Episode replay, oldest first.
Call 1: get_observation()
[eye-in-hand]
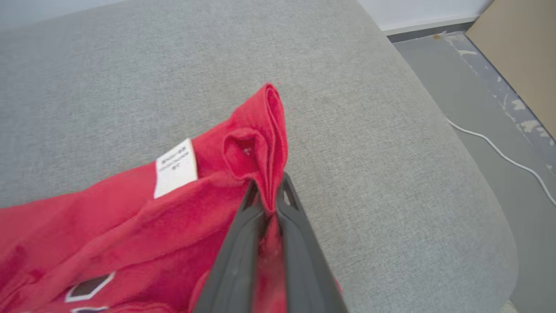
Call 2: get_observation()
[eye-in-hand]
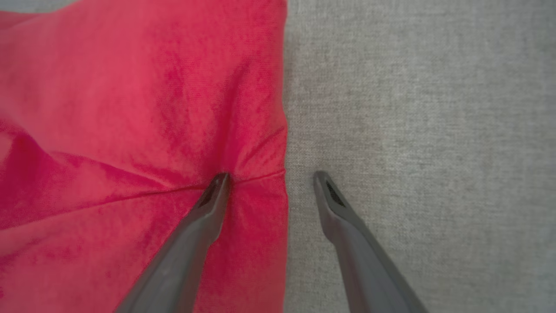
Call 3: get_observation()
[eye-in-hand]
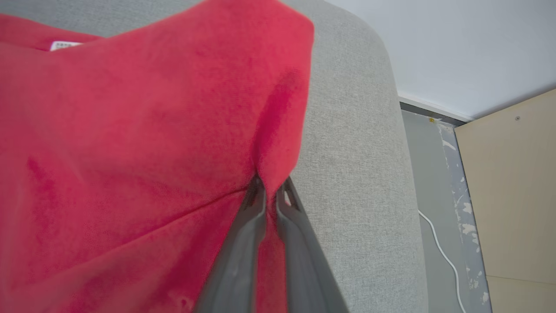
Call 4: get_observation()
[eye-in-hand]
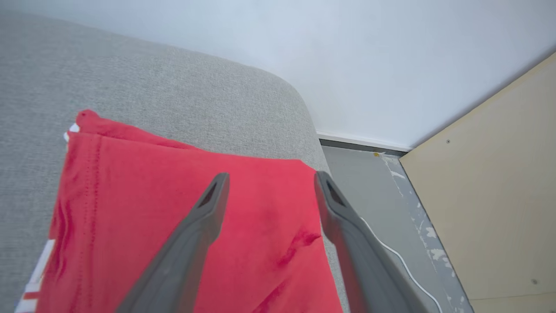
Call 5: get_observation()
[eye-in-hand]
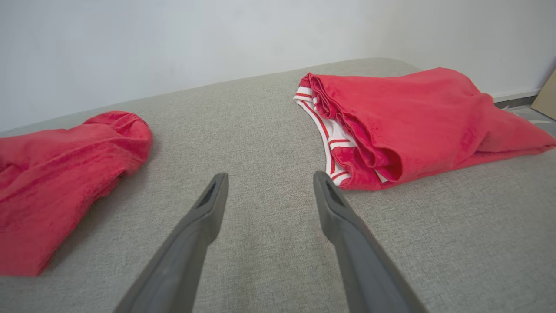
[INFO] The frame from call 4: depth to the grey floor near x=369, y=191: 30.3 inches
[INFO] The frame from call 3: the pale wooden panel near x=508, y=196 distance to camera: 26.9 inches
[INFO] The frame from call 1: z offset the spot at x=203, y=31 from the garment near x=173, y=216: 3.9 inches
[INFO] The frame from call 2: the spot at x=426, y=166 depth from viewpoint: 3.5 inches
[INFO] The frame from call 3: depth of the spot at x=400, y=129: 10.8 inches
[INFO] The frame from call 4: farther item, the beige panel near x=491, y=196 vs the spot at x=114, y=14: the beige panel near x=491, y=196
